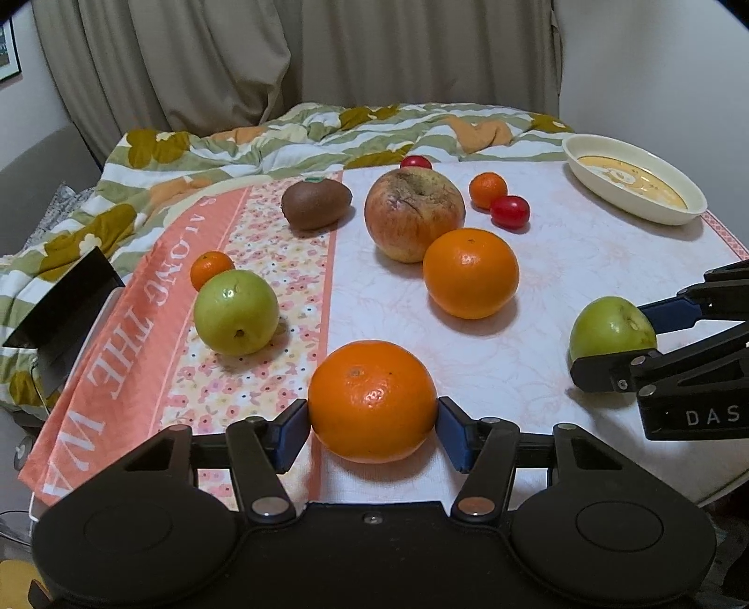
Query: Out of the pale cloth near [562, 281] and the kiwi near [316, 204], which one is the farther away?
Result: kiwi
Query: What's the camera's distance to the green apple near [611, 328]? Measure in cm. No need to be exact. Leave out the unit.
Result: 15
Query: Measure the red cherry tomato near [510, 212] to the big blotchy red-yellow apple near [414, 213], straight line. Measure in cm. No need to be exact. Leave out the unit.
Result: 10
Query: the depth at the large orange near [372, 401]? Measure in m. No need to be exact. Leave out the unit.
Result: 0.13
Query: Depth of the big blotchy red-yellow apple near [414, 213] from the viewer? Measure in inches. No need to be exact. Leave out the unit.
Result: 8
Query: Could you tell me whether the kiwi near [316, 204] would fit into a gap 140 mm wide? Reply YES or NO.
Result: YES
